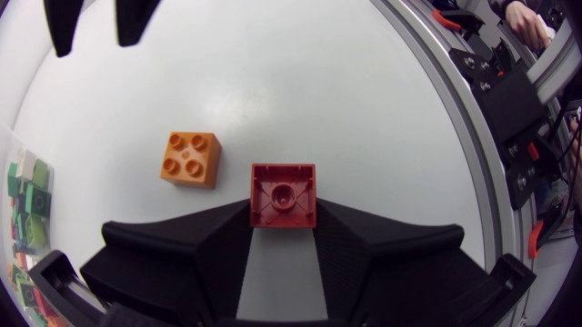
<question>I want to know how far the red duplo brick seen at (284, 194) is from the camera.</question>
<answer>10.5 cm</answer>
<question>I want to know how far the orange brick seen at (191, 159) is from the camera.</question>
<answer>11.0 cm</answer>
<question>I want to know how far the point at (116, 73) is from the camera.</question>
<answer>17.1 cm</answer>
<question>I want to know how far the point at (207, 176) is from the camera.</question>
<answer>11.5 cm</answer>
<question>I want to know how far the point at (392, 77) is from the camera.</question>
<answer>16.5 cm</answer>
